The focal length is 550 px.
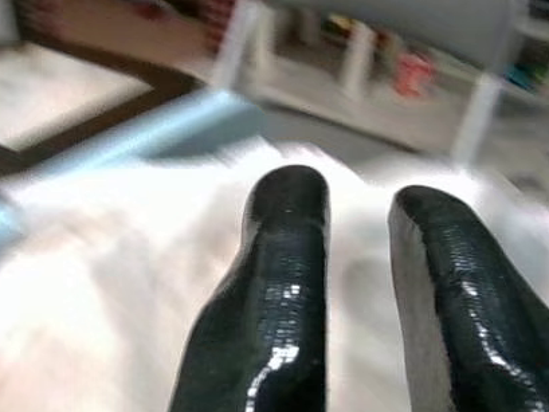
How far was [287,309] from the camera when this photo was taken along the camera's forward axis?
0.062m

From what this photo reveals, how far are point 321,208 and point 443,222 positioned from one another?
1.8 cm

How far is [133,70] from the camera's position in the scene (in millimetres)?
929

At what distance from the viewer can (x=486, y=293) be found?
2.47 inches

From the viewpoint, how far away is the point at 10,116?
32.60 inches

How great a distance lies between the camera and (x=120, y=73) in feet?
3.020

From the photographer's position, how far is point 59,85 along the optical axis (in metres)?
0.885

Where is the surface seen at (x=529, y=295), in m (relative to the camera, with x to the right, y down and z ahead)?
(0.031, 0.011, 0.064)

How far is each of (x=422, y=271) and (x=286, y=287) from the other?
21mm

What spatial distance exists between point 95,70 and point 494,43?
637mm

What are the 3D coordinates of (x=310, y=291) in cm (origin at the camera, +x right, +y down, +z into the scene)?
(0.4, 1.0, 6.4)

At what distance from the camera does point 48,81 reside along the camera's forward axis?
0.896m

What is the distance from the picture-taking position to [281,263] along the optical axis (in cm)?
6.6

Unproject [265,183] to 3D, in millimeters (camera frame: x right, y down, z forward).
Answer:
(-1, -4, 91)

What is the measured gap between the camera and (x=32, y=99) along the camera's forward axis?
85.3 cm

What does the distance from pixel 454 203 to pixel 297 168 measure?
1.09 inches
